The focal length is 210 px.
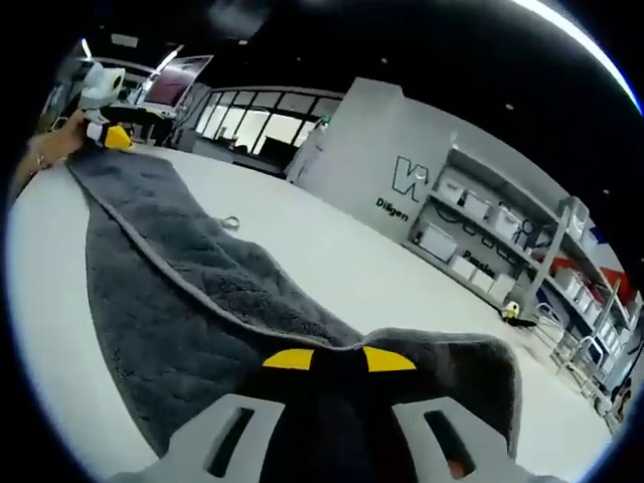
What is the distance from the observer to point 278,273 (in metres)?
0.194

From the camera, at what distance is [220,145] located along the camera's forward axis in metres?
2.058

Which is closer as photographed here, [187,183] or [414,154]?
[187,183]

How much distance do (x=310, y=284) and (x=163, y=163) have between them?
0.457 metres

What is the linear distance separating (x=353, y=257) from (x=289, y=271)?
0.639 ft

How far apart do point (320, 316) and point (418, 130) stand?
2.952 m

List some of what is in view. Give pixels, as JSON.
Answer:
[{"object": "towel", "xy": [172, 292]}]

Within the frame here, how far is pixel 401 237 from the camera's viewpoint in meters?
2.575

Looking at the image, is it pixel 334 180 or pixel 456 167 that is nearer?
pixel 456 167

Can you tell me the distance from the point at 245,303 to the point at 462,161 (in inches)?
98.18

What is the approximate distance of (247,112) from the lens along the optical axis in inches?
162.47

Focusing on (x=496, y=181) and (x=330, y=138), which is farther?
(x=330, y=138)

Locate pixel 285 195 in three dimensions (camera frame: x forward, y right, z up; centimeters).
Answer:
(69.7, -16.9, 19.0)

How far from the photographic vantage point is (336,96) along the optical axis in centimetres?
321.0

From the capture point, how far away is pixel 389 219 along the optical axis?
2628mm

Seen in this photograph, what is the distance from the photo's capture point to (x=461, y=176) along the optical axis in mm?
2171

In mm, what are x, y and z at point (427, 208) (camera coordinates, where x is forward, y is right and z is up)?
(2409, 1132, 524)

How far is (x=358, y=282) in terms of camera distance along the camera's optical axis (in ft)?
0.974
